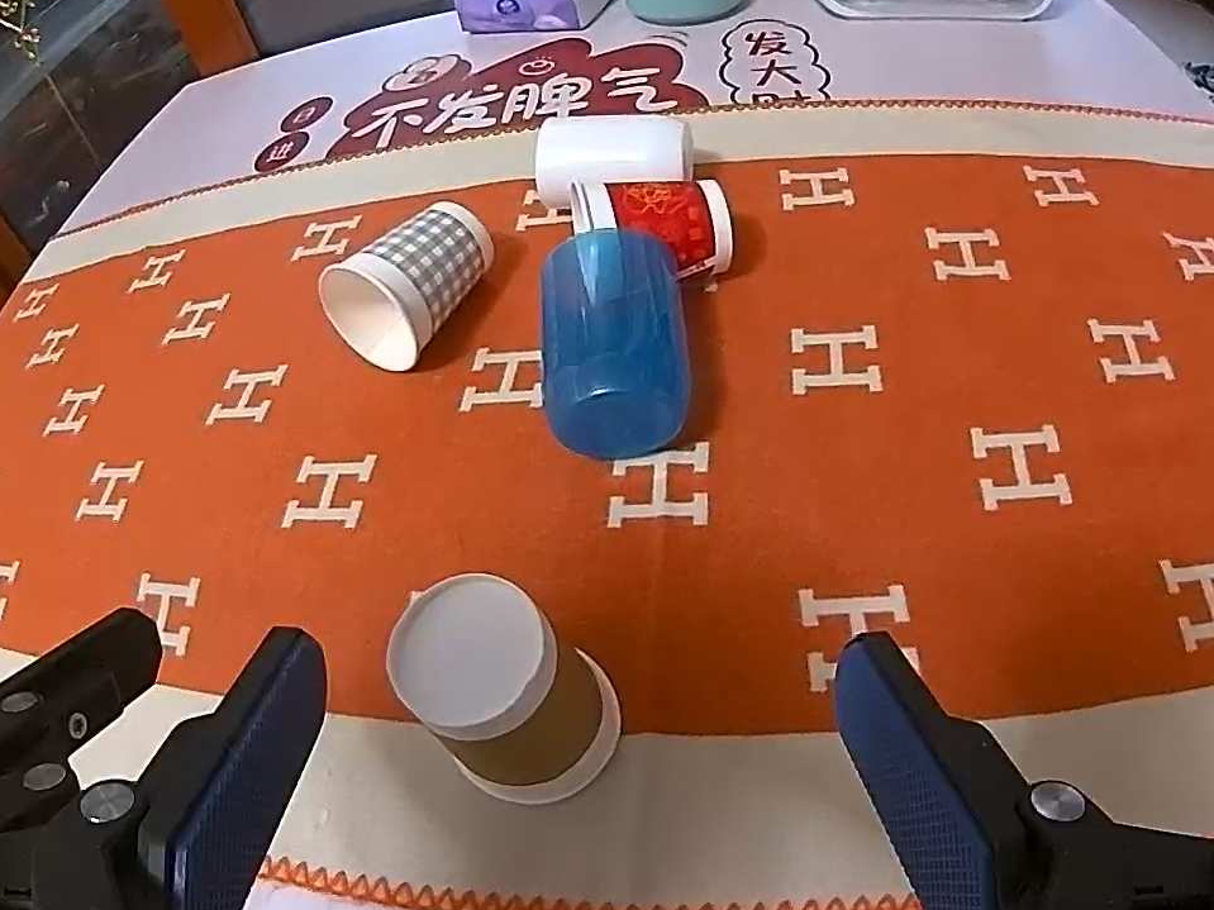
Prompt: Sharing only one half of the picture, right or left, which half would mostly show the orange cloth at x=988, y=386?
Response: right

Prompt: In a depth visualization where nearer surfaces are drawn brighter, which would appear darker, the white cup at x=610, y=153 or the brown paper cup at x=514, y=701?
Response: the white cup

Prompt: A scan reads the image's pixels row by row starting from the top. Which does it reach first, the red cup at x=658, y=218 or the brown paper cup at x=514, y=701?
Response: the red cup

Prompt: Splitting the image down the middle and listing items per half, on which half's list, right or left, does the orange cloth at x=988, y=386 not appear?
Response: left

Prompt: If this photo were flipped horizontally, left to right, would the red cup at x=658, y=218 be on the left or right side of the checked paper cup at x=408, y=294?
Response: left

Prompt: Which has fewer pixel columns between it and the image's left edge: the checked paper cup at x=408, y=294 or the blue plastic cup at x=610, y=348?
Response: the checked paper cup

